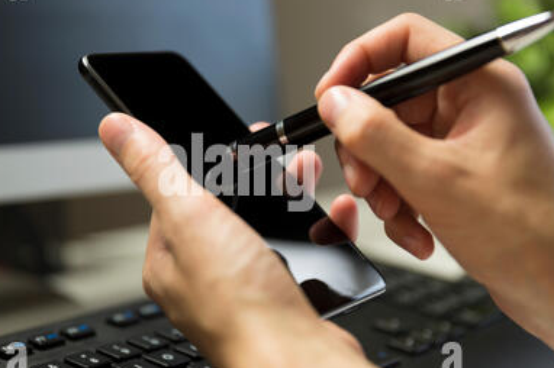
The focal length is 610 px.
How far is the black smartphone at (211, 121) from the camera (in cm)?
38.1
